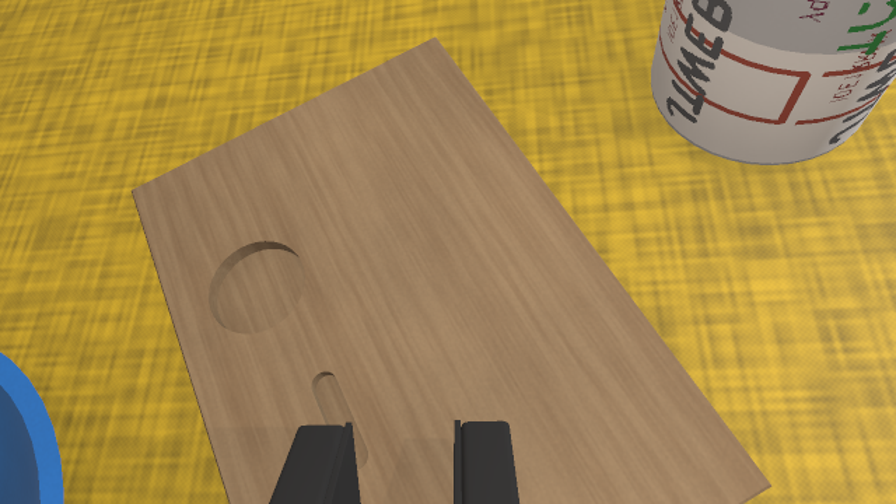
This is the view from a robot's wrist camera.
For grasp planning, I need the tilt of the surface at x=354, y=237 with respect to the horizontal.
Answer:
0°
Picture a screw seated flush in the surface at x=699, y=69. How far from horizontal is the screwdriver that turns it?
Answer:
0°
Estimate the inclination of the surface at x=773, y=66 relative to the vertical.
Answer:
0°
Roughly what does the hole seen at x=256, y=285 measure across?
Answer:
2.4 centimeters
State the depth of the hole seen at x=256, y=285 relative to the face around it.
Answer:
0.4 centimeters
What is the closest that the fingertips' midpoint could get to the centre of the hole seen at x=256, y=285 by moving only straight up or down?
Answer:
6.3 centimeters
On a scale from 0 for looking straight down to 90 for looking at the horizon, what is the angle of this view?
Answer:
28°
